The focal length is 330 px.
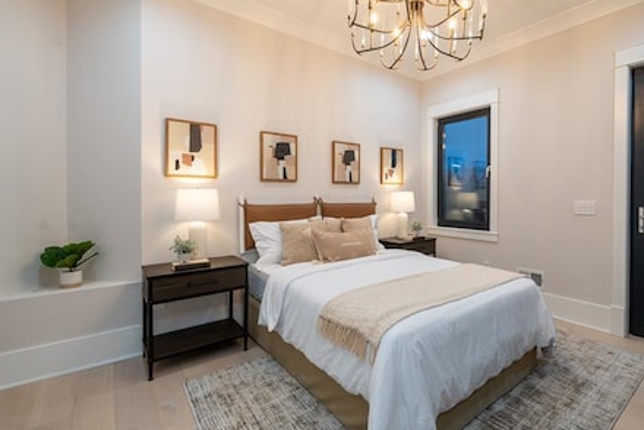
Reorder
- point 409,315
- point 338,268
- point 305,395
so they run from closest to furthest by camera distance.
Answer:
point 409,315
point 305,395
point 338,268

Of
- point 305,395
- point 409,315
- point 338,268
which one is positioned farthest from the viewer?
point 338,268

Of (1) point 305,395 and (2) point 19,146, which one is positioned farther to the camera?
(2) point 19,146

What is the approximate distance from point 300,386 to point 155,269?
139 cm

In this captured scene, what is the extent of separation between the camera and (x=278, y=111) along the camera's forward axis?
343cm

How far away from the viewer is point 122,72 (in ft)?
9.39

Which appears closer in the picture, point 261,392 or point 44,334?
point 261,392

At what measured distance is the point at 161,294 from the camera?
2.59 metres

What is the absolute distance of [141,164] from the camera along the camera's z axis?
288 centimetres

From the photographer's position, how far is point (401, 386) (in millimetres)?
1457

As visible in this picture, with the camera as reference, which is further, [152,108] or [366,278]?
[152,108]

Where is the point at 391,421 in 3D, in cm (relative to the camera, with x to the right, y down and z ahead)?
(32, 88, 143)

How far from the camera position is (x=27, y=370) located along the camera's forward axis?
267cm

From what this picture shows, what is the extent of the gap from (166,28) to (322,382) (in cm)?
296

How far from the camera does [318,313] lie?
79.4 inches

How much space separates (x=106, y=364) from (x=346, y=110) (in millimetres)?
3145

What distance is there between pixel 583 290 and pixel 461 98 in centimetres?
254

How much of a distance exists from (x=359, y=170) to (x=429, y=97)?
5.14 feet

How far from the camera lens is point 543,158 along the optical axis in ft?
10.0

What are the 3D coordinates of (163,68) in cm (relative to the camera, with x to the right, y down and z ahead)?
(-124, -122, 293)

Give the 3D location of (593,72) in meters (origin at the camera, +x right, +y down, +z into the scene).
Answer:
(2.55, -1.33, 2.63)

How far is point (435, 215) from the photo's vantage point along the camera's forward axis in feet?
14.6

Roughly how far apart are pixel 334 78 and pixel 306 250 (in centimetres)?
203
